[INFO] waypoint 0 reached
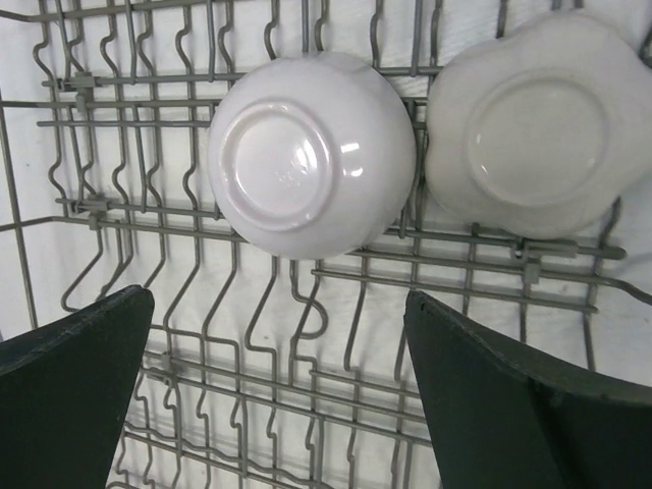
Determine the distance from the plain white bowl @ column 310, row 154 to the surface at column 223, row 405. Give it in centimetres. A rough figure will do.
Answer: It comes to 22 centimeters.
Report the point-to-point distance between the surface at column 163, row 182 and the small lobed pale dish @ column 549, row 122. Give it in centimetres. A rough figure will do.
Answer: It's about 23 centimeters.
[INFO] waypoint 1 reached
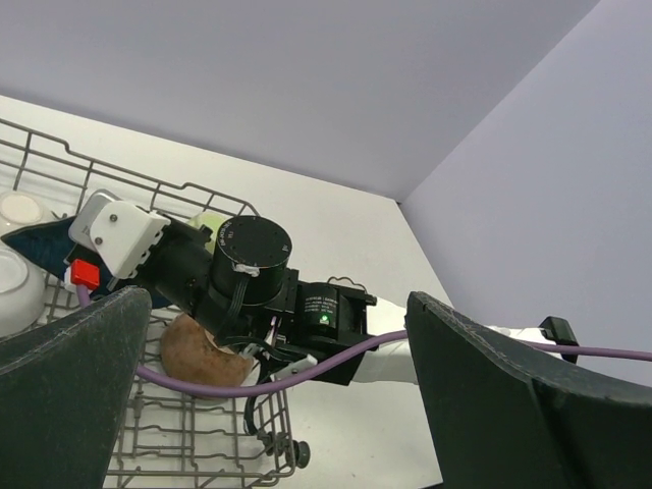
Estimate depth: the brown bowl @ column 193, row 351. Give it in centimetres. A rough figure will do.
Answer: Approximately 53 centimeters.
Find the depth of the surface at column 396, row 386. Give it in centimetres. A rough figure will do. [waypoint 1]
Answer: That's 79 centimeters.
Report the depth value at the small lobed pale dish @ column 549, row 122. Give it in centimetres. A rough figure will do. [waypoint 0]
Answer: Maybe 17 centimeters.
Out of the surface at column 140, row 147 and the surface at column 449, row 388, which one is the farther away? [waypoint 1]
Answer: Farther: the surface at column 140, row 147
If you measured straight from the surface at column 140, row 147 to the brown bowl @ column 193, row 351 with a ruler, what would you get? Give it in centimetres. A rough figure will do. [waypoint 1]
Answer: It comes to 45 centimeters.
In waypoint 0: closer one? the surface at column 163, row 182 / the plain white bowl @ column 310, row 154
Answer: It's the plain white bowl @ column 310, row 154.
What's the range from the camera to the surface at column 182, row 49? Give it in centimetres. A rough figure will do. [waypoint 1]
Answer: Roughly 73 centimeters from the viewpoint.
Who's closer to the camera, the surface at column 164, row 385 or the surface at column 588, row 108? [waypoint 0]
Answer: The surface at column 588, row 108, by the look of it.
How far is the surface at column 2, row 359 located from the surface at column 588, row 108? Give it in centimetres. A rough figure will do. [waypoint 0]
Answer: My estimate is 19 centimeters.
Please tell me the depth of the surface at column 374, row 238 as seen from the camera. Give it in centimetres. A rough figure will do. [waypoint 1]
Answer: 107 centimeters or so.
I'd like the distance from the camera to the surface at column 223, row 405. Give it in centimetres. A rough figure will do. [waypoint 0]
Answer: I'd say 33 centimeters.
